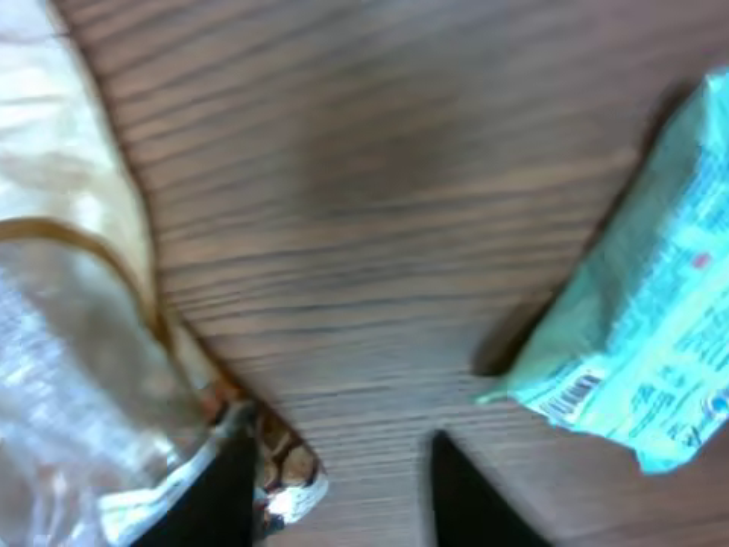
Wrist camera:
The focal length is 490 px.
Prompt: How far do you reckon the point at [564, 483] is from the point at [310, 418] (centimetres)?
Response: ~11.1 centimetres.

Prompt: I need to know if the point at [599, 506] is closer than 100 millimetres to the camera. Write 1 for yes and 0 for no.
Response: 0

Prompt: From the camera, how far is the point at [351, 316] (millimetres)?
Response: ~187 millimetres.

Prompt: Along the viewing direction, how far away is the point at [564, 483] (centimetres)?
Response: ~21.0 centimetres.

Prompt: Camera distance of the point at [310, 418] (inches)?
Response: ~8.0 inches.

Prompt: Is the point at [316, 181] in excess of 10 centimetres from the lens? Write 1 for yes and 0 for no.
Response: 1

